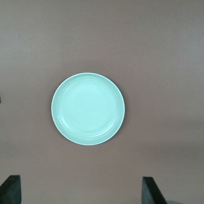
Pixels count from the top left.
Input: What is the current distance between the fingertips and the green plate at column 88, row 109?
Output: 41.3 cm
